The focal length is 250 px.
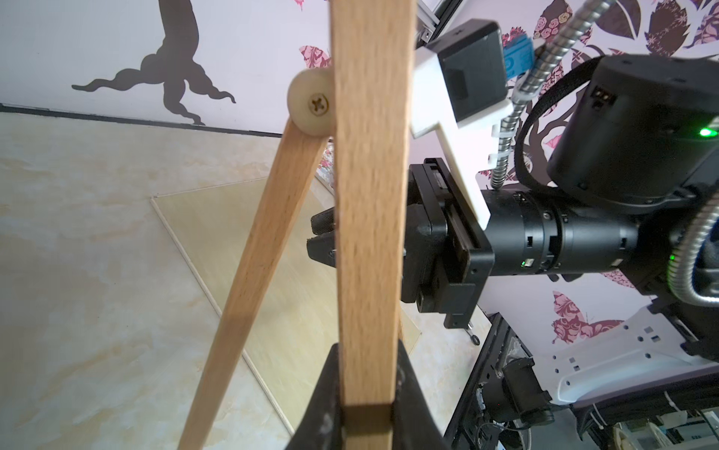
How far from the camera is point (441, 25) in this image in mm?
768

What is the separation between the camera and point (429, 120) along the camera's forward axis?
11.5 cm

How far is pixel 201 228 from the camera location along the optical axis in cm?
40.1

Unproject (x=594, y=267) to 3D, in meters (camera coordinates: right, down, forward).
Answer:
(0.152, 0.031, 0.163)

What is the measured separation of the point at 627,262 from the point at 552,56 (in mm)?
144

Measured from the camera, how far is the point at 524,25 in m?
0.65

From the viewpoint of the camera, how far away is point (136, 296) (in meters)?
0.31

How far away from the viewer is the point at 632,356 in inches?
13.46

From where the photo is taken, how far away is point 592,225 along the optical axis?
15.7 cm

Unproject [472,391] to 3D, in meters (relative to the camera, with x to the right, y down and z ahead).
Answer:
(0.225, 0.333, 0.511)

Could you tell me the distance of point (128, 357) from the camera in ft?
0.89

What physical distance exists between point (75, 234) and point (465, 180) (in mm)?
446

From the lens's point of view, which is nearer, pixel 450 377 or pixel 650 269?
pixel 650 269

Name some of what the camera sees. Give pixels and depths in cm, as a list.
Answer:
- round pale disc (311, 104): 8.1 cm

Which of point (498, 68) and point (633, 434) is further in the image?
point (633, 434)

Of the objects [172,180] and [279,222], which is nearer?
[279,222]

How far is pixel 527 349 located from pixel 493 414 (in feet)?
1.14

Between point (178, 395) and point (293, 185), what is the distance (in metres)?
0.32
